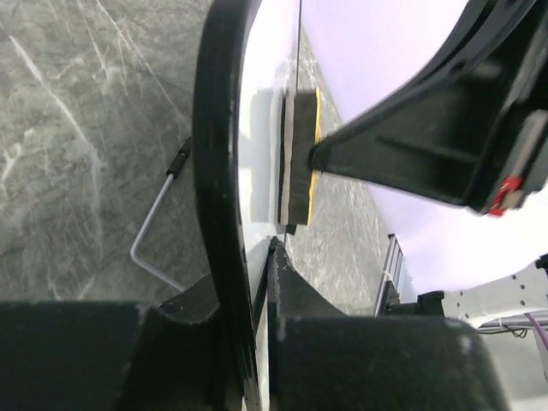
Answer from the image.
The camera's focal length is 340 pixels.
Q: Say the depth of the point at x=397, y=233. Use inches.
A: 35.9
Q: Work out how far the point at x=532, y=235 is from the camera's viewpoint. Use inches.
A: 30.7
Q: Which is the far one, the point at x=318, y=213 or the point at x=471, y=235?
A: point at x=471, y=235
